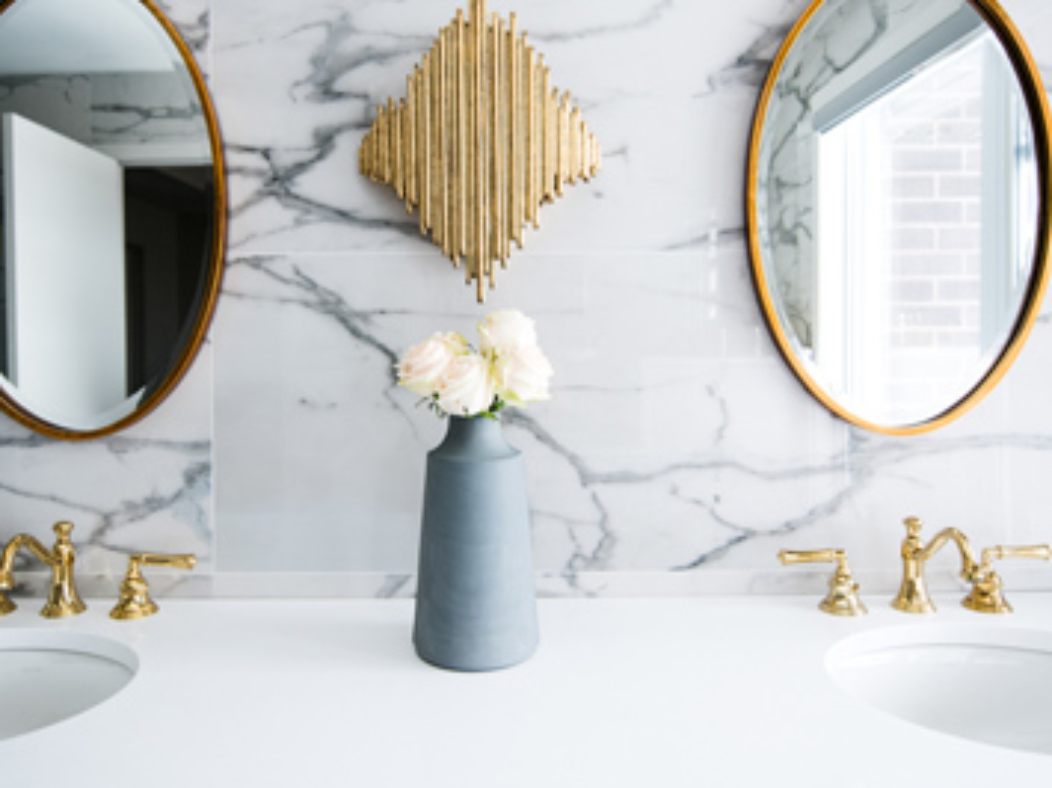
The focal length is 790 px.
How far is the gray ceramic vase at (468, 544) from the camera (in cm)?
95.9
